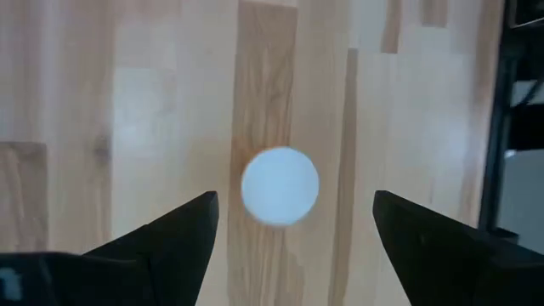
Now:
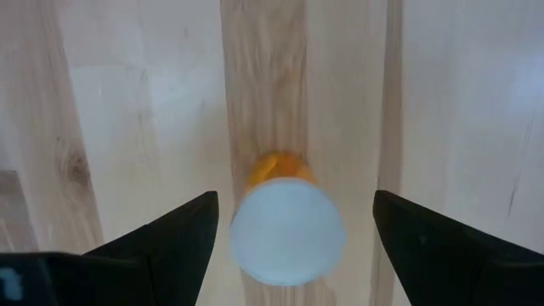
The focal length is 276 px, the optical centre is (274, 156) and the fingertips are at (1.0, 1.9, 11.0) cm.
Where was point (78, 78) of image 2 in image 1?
[122, 75]
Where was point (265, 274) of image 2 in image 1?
[261, 214]
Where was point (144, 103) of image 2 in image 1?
[169, 102]
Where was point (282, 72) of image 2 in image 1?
[275, 90]
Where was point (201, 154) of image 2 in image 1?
[207, 145]
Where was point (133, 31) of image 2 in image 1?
[171, 47]
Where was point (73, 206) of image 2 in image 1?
[90, 180]
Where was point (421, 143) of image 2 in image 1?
[368, 155]
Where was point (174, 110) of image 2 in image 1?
[191, 111]
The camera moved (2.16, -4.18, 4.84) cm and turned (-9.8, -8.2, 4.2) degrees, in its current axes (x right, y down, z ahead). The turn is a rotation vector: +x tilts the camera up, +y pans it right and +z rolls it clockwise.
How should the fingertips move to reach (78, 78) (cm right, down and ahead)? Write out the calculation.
Match in image 1: (122, 75)
Lens distortion: small
Without the rotation = (122, 75) rotated by (9.8, 8.2, -4.2) degrees = (156, 38)
Disparity in x = 156 − 78 = 78 px
Pixels from centre = 156 − 274 = -118 px
Depth = (focal length × move right − pixels from centre × move ahead) / disparity = (276 × 2.16 − (-118) × 4.84) / 78 = (596.16 − (-571.12)) / 78 = 1167.28 / 78 = 15.0 cm
Right of the camera ≈ -10.8 cm
Down from the camera ≈ -4.3 cm
Offset = (right, down, depth) − fingertips = (-10.8, -4.3, 15.0) − (1.0, 1.9, 11.0) = (-11.8, -6.2, 4.0) cm
If I closed now, would that point be between the fingertips? no
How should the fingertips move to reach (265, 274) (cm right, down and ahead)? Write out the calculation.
Match in image 1: (261, 214)
Lens distortion: small
Without the rotation = (261, 214) rotated by (9.8, 8.2, -4.2) degrees = (303, 165)
Disparity in y = 165 − 274 = -109 px
Pixels from centre = 165 − 156 = 9 px
Depth = (focal length × move down − pixels from centre × move ahead) / disparity = (276 × (-4.18) − 9 × 4.84) / (-109) = (-1153.68 − 43.56) / (-109) = -1197.24 / (-109) = 11.0 cm
Right of the camera = (x − centre x) × depth / focal length = (265 − 274) × 11.0 / 276 = -0.4 cm
Down from the camera = (y − centre y) × depth / focal length = (274 − 156) × 11.0 / 276 = 4.7 cm
Offset = (right, down, depth) − fingertips = (-0.4, 4.7, 11.0) − (1.0, 1.9, 11.0) = (-1.4, 2.8, 0.0) cm
If I closed now, would that point be between the fingertips? no
